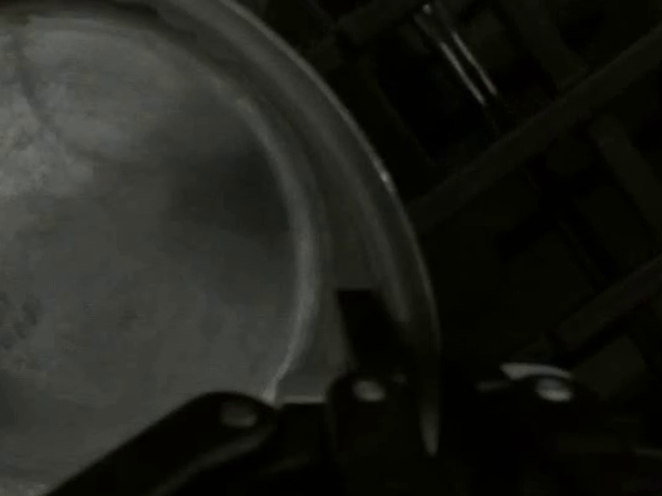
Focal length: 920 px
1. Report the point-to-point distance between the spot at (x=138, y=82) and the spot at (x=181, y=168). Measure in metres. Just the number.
0.022
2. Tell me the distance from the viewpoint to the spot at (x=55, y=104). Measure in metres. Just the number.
0.194
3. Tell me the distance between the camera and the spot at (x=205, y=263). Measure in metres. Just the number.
0.213
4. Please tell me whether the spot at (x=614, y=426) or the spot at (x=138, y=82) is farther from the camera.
spot at (x=138, y=82)
